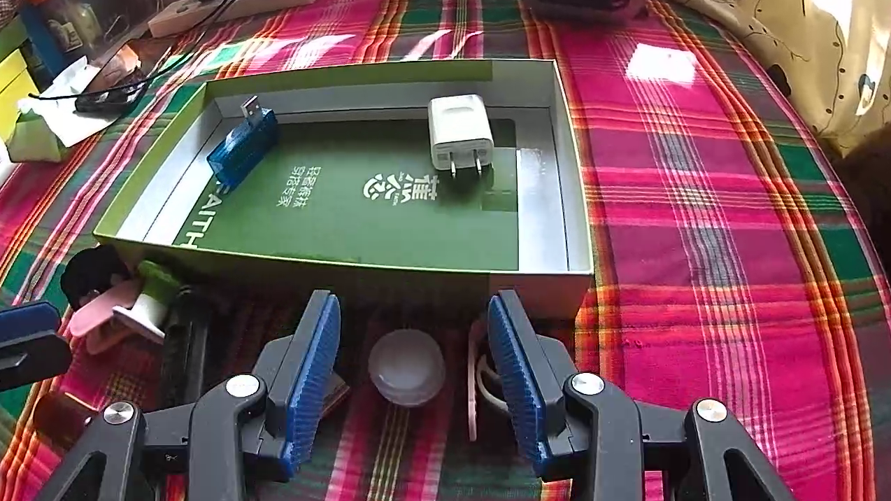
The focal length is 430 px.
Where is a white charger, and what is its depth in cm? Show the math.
Position in the image: (460, 140)
Endpoints: (429, 138), (491, 131)
Apparent span = sqrt((491 - 429)^2 + (138 - 131)^2) = 62 px
Actual span: about 3.3 cm
Depth = focal length * actual span / apparent span = 430 * 3.3 / 62 = 22.9 cm
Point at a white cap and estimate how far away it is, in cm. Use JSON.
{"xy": [406, 365], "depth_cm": 14.6}
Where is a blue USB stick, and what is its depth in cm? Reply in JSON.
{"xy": [242, 150], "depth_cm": 24.9}
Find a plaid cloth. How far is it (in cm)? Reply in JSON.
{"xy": [728, 229], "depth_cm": 17.9}
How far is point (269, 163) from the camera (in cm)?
25.9
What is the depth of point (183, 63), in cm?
40.7
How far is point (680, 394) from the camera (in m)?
0.132
